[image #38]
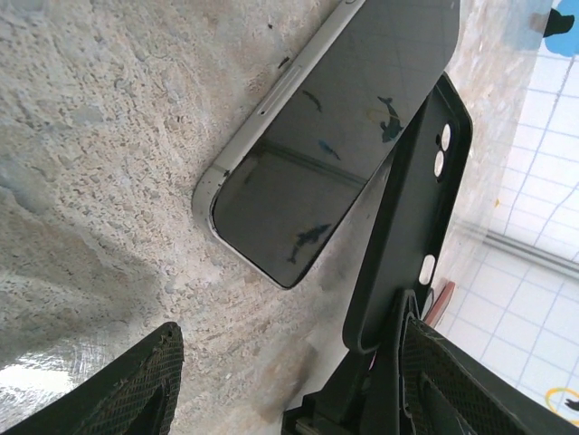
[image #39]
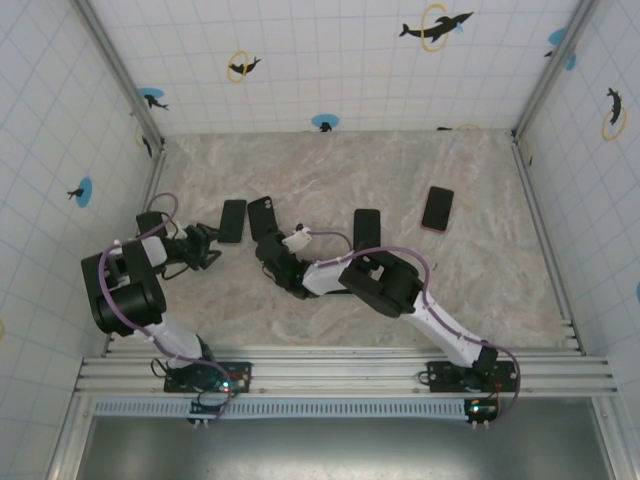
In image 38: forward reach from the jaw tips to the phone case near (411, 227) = 0.108 metres
